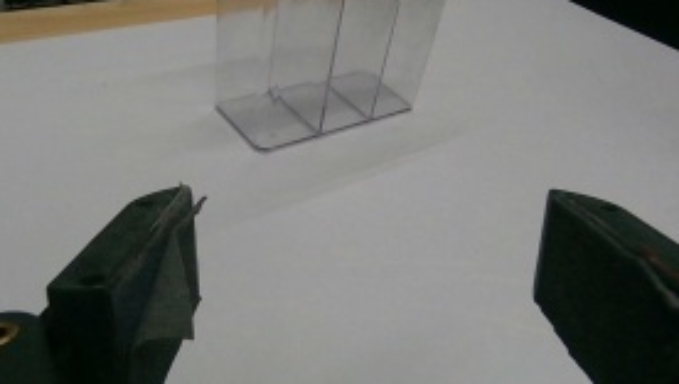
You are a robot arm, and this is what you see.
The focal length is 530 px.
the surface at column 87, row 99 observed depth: 31.9 centimeters
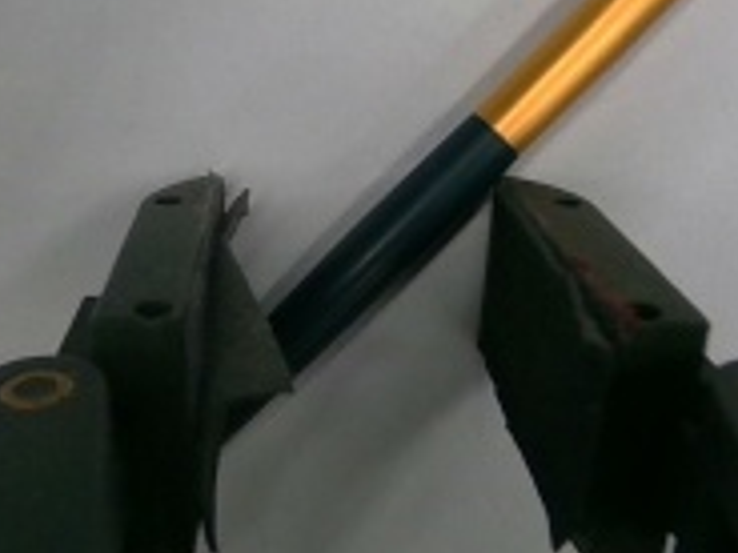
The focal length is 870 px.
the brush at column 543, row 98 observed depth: 10.1 centimeters
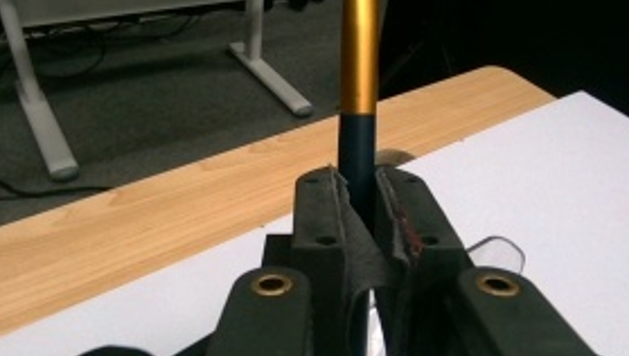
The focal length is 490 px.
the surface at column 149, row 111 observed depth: 153.0 centimeters
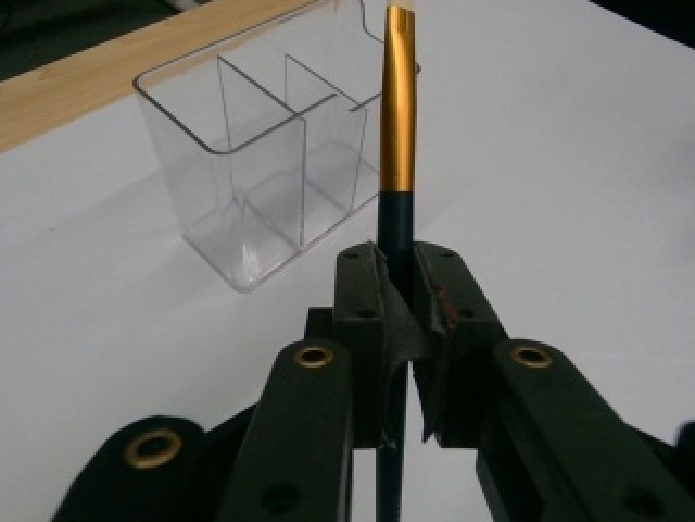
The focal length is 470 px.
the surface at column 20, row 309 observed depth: 23.6 centimeters
